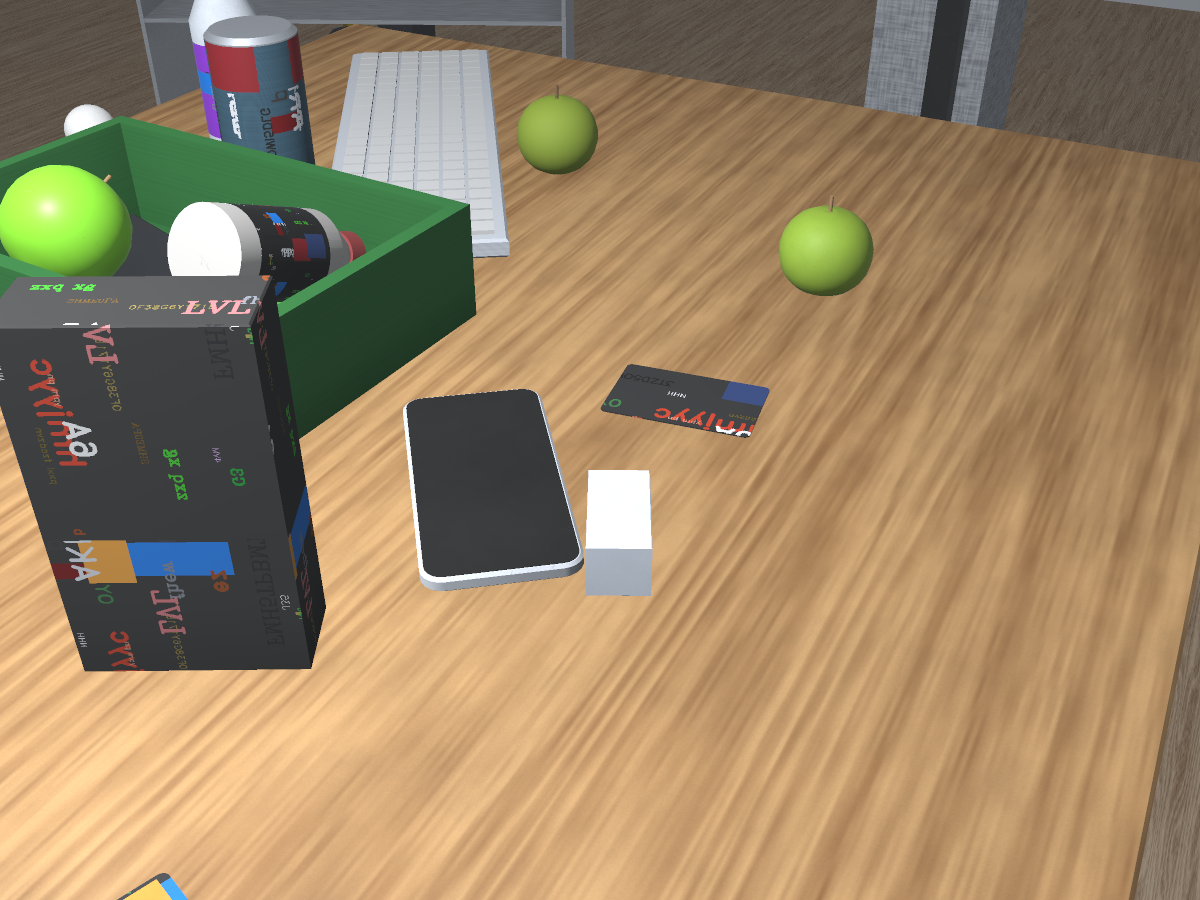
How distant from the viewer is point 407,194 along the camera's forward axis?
0.764 metres

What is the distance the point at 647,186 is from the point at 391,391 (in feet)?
1.115

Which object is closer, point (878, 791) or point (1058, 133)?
point (878, 791)

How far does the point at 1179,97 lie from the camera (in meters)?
3.635

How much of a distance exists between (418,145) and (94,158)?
0.822ft

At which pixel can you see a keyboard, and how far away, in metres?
(428, 132), 1.015 metres

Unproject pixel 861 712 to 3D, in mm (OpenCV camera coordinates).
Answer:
(107, 108, 513)

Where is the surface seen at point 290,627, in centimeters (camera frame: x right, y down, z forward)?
(-12.8, 7.4, 51.8)

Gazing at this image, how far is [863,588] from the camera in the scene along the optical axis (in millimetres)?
576

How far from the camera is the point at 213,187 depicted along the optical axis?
84.9 cm

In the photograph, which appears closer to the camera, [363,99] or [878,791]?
[878,791]

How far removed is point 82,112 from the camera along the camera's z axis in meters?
0.991

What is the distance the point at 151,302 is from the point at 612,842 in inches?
10.17

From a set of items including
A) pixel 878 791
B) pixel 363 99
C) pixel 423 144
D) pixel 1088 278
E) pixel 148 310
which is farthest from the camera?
pixel 363 99

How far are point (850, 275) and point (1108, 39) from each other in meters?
3.854

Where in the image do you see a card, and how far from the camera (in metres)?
(687, 400), 0.709 metres

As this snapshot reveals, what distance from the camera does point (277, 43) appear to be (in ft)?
2.883

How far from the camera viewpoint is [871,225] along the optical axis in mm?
908

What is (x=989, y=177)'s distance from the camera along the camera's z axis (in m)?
0.983
